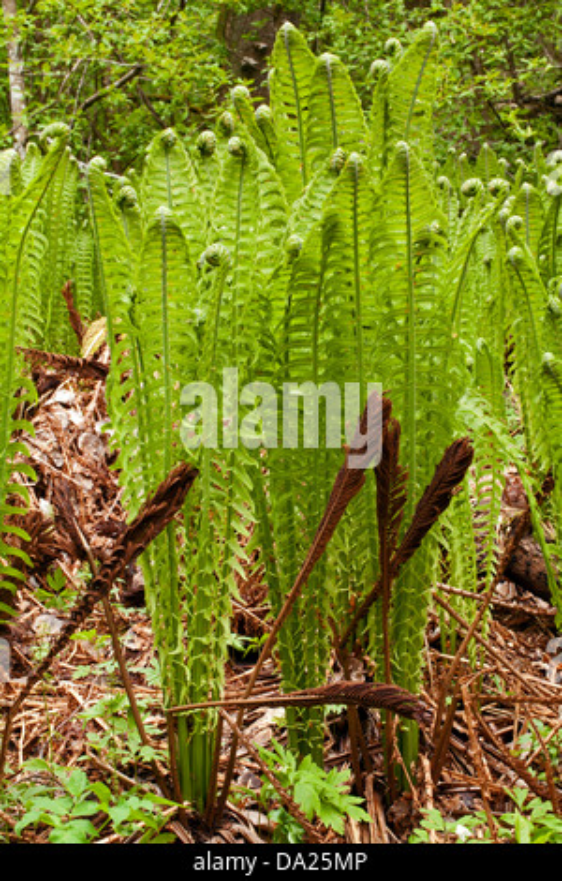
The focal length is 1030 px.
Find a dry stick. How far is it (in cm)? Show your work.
Location: (120, 660)
Endpoints: (72, 514), (165, 795)
Apparent span = sqrt((165 - 72)^2 + (795 - 514)^2) = 296 px
Actual span ≈ 32.2 cm
Distance from the camera = focal length * actual span / apparent span = 1030 * 32.2 / 296 = 112.0 cm
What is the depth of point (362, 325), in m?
1.199
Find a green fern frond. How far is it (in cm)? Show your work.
Location: (291, 105)
Endpoints: (289, 23), (293, 199)
Apparent span = sqrt((293 - 289)^2 + (199 - 23)^2) = 176 px
Actual span ≈ 23.2 cm
Distance from the camera = focal length * actual span / apparent span = 1030 * 23.2 / 176 = 135.8 cm
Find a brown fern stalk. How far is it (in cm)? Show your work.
Location: (321, 538)
Endpoints: (216, 816), (381, 400)
Apparent span = sqrt((381 - 216)^2 + (816 - 400)^2) = 448 px
Actual span ≈ 46.1 cm
Distance from the camera = focal length * actual span / apparent span = 1030 * 46.1 / 448 = 106.0 cm
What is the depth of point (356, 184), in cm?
108.3
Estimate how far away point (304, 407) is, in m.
1.203
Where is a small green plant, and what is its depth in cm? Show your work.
Location: (308, 793)
Endpoints: (261, 754), (369, 821)
Apparent span = sqrt((369 - 261)^2 + (821 - 754)^2) = 127 px
Actual span ≈ 13.8 cm
Distance from the camera = focal length * actual span / apparent span = 1030 * 13.8 / 127 = 111.9 cm
